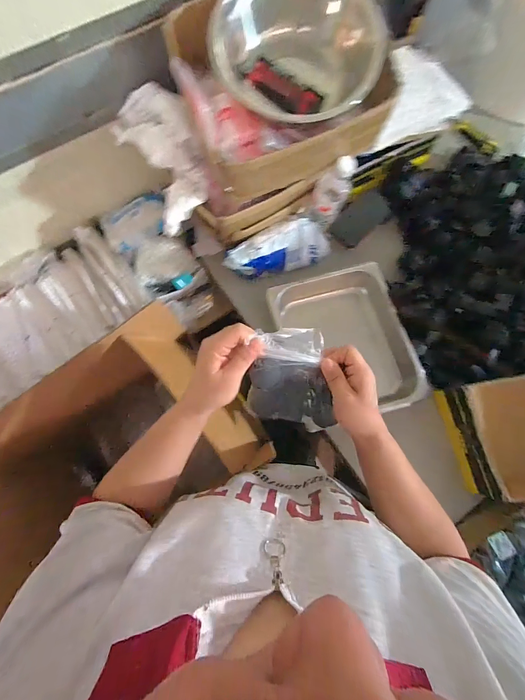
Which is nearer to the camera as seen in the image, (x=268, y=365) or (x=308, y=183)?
(x=268, y=365)

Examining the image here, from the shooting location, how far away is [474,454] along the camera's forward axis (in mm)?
556

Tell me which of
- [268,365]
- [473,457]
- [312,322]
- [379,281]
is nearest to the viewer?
[268,365]

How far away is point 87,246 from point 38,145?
0.655ft

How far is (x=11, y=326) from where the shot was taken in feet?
2.234

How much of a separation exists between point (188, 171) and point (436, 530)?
0.704 metres

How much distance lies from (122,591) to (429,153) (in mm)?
1036

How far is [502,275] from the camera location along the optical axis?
2.066 ft

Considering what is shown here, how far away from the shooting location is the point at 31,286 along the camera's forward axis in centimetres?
71.6

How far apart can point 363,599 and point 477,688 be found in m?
0.077

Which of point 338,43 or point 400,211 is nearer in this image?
point 338,43

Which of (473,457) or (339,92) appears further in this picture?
(473,457)

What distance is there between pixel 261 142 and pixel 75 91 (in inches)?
14.29

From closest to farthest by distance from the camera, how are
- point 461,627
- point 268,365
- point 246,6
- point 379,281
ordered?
point 461,627, point 268,365, point 246,6, point 379,281

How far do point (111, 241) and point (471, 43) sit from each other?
1116 millimetres

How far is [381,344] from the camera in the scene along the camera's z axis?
2.248 feet

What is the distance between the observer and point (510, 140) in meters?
0.914

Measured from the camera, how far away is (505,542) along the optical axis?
1.707ft

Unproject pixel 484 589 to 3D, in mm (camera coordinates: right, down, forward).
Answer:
(232, 250, 310)

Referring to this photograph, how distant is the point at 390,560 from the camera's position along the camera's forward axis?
0.918 feet

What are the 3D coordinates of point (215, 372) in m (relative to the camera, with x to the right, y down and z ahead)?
(-0.053, 0.025, 0.333)

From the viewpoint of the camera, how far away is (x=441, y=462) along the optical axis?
2.062 feet

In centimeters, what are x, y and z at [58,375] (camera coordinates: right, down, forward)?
(-36.8, 4.6, 53.6)
